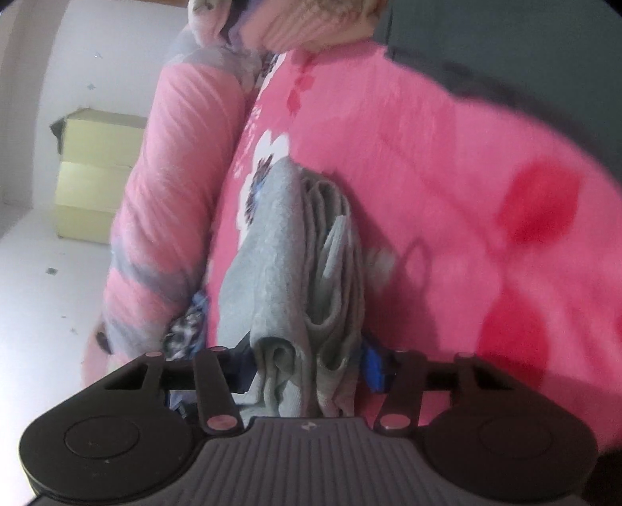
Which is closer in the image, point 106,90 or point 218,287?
point 218,287

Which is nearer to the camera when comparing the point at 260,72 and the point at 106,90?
the point at 260,72

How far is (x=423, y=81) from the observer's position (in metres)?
0.201

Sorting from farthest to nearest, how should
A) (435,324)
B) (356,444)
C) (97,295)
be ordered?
(97,295) → (435,324) → (356,444)

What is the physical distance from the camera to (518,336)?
110mm

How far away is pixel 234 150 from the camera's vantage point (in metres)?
0.759

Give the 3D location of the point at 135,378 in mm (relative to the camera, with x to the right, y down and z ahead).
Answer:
(-52, 36, 71)

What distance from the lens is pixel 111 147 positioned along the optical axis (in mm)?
1805

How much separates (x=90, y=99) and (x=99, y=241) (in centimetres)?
128.8

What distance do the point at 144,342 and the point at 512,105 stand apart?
105.0cm

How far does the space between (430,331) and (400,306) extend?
1.23 inches

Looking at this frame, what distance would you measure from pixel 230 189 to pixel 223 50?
0.383 meters

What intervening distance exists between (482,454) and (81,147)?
2.580m

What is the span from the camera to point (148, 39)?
1.675 meters

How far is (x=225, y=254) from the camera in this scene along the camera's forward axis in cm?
69.7

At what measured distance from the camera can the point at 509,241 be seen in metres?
0.125

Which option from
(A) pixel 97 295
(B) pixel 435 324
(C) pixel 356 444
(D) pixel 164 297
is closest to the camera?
(C) pixel 356 444

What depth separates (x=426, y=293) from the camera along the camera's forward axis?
173 mm

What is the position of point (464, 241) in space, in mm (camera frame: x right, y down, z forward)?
(87, -7, 153)

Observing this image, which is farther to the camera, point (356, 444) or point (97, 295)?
point (97, 295)

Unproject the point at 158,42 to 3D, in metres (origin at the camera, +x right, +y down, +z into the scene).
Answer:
(-1.221, -1.728, 1.726)

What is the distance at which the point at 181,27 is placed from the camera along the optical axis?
5.594 feet

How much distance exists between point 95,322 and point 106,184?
107.9 cm
